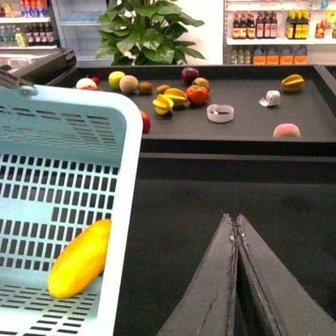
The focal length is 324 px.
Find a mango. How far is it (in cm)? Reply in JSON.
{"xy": [81, 260], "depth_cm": 42.0}
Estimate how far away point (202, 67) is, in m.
1.49
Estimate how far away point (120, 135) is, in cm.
40.9
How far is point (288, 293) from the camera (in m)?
0.07
